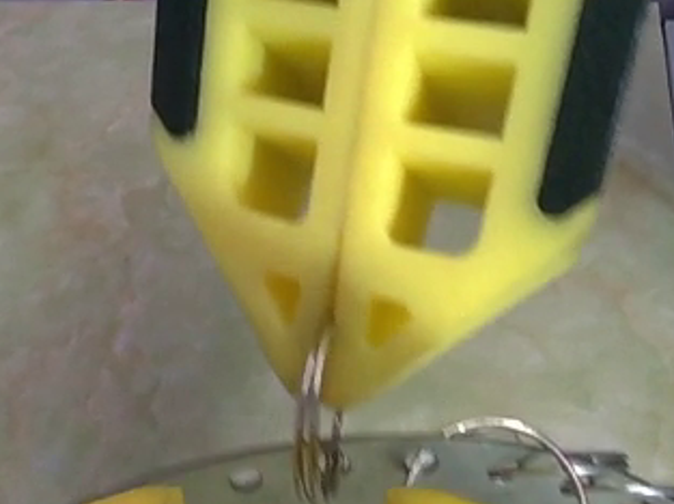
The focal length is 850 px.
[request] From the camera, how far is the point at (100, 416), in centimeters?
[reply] 34.9 cm
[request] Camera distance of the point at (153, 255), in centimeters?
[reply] 43.2 cm
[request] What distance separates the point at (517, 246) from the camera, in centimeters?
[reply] 8.9 cm
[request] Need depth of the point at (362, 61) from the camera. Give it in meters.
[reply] 0.089 m
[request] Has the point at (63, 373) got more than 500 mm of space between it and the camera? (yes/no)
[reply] No
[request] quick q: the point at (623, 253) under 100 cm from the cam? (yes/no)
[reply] Yes
